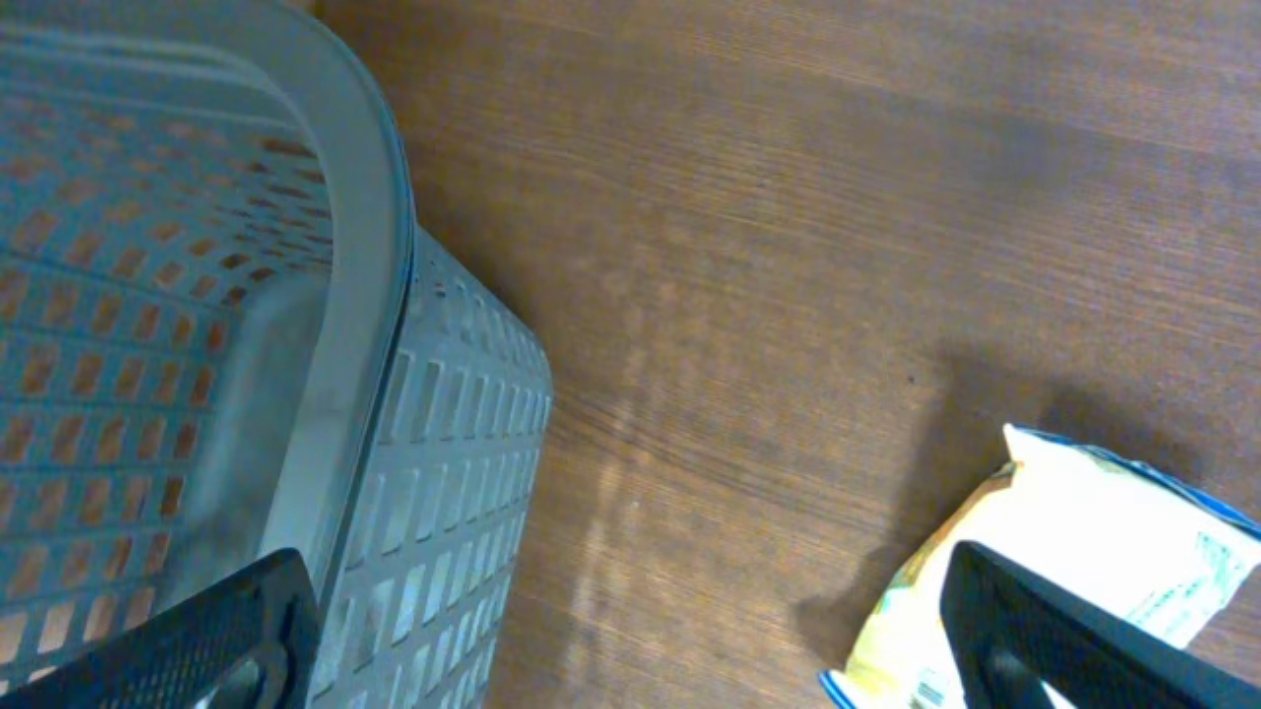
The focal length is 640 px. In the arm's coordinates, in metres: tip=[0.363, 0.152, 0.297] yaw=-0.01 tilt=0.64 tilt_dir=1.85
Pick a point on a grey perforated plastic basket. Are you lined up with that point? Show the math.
Grey perforated plastic basket: at (278, 383)
Spot straight below the gripper: (734, 489)
Error right in the image: about -0.306 m
Error up in the image: about 0.064 m
Image right, in the arm's axes = (cos(yaw), sin(yaw)) = (cos(-0.01), sin(-0.01)) = (1.000, -0.010)
Image up, in the arm's axes = (-sin(yaw), cos(yaw)) = (0.010, 1.000)
Move = error right * image right + error up * image up = -0.306 * (1.000, -0.010) + 0.064 * (0.010, 1.000) = (-0.305, 0.067) m
Goal = tip + move = (0.363, 0.152) + (-0.305, 0.067) = (0.058, 0.219) m
Distance to move = sqrt((-0.305)^2 + 0.067^2) = 0.312 m
Lined up (within 0.02 m)? 0.312 >= 0.02, so no
